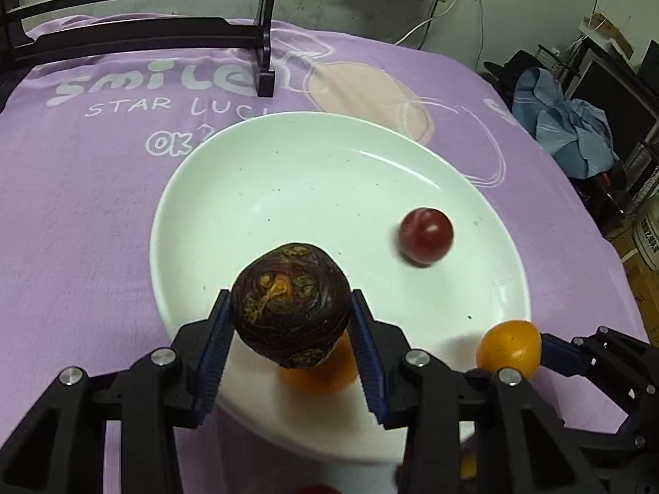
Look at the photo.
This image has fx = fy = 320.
- Jaw opening for the dark brown fruit near <290, 297>? No need to be exact.
- Around 4cm
- Seen from the camera, which is farther off, the dark brown fruit near <290, 297> or the purple cloth near <12, 226>?
- The purple cloth
